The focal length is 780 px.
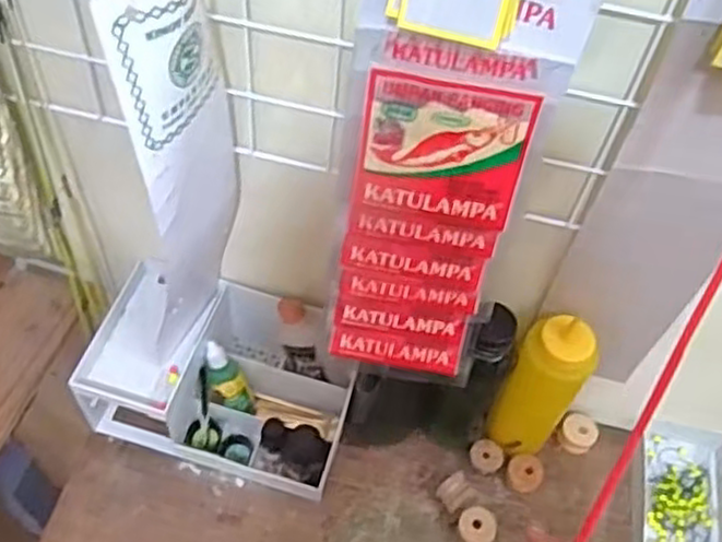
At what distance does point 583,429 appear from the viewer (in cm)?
74.7

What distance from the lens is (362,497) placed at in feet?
2.350

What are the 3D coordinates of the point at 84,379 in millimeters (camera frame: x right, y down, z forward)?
(-237, 93, 669)

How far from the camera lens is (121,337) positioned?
71.0cm

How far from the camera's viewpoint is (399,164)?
0.479m

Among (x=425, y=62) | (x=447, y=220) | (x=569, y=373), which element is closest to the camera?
(x=425, y=62)

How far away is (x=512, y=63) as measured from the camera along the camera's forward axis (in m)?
0.432

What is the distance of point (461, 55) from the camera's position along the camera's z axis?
43.2 centimetres

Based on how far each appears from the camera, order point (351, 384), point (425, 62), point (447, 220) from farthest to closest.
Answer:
point (351, 384) → point (447, 220) → point (425, 62)

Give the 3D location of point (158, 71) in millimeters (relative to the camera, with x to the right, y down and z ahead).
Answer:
(-109, -108, 421)

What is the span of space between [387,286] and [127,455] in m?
0.328

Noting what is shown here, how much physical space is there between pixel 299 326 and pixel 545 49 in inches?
13.96

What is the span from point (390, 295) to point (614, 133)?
0.190 metres

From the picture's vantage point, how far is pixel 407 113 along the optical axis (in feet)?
1.505

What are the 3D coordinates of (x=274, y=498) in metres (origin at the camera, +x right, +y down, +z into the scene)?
(-0.079, 0.209, 0.716)

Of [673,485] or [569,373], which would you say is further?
[673,485]

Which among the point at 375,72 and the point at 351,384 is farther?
the point at 351,384

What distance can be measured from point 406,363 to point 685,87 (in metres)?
0.286

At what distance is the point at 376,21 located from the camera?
421 mm

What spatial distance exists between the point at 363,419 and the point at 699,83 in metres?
0.427

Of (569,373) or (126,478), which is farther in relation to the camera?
(126,478)

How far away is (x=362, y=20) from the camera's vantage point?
42.1 cm

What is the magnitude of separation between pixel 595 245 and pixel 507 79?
16.9 cm
